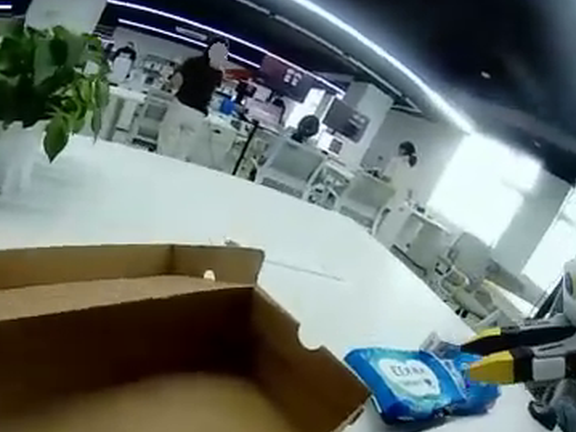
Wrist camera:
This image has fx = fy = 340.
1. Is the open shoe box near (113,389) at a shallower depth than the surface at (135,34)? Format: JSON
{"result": true}
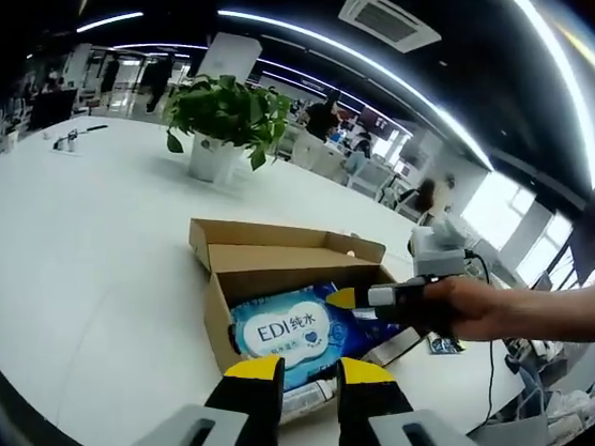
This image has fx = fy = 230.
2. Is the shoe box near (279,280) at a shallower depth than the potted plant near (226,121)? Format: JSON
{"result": true}
